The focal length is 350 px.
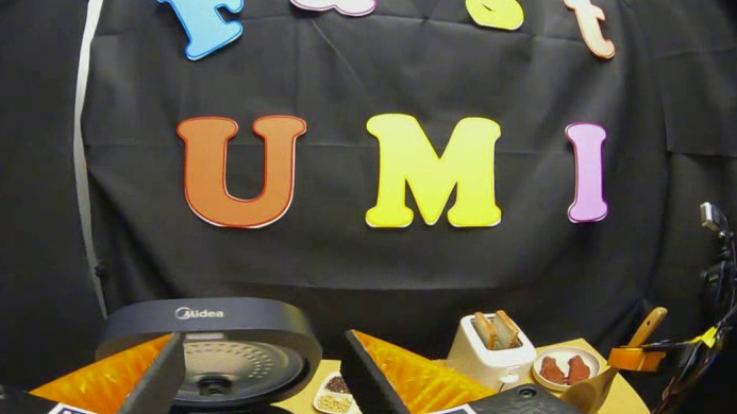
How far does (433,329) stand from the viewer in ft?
2.717

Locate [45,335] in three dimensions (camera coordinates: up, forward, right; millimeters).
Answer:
(-389, 483, -743)

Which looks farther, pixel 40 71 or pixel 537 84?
pixel 537 84

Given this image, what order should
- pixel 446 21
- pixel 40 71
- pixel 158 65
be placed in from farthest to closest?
pixel 446 21 > pixel 158 65 > pixel 40 71

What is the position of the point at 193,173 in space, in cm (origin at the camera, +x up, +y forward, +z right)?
(9.0, 72.2, -41.2)

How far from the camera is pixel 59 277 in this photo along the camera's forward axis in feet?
1.816

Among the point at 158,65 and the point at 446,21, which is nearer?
the point at 158,65

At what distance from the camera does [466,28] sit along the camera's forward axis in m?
0.774

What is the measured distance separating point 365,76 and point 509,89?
401mm

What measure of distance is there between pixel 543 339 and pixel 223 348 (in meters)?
0.892

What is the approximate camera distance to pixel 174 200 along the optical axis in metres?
0.718

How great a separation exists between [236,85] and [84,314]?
0.810m

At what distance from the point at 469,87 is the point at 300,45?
441 millimetres

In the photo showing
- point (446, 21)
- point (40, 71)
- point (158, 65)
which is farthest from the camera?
point (446, 21)

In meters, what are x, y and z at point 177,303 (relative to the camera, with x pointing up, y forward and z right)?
(-0.085, 0.214, -0.137)

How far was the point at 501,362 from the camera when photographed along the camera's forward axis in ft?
1.594

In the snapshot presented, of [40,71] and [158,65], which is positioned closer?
[40,71]

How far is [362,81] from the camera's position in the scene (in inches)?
30.33

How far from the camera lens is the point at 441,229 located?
826mm

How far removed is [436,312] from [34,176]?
1046 mm

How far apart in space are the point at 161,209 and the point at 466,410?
0.826 metres

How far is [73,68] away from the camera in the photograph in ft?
1.776

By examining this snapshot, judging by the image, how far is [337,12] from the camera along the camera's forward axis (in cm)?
73.2
